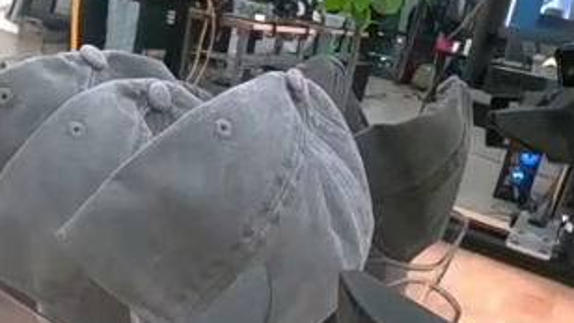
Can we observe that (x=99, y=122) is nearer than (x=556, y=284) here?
Yes

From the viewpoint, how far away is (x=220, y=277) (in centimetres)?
23.8

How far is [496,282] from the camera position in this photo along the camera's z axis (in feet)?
2.167

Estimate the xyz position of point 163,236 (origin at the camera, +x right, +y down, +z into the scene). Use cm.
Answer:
(-4.8, 2.9, 23.1)

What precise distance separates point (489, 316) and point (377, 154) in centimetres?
27.9

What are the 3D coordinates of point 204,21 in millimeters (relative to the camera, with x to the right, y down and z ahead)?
(-693, -1151, 4984)

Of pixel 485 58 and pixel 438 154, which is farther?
pixel 485 58

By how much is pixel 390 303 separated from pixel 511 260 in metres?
0.689

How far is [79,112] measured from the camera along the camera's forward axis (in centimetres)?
27.6

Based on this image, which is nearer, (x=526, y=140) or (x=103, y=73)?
(x=103, y=73)

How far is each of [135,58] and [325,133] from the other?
0.138 meters

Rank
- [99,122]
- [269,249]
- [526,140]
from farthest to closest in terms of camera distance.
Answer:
[526,140]
[99,122]
[269,249]

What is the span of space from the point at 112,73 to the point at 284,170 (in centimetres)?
13.3

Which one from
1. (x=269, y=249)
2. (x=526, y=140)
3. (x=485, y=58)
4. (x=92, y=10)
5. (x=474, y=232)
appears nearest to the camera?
(x=269, y=249)

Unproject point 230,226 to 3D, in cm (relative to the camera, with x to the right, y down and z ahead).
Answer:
(-2.3, 2.6, 23.6)

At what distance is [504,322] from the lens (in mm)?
572

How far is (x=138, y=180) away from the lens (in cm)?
23.2

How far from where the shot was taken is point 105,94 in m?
0.297

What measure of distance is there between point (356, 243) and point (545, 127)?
35.0cm

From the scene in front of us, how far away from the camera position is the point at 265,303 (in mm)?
90

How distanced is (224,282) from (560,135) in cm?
42.1

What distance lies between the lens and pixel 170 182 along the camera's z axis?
0.233 m

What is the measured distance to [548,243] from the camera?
751 mm
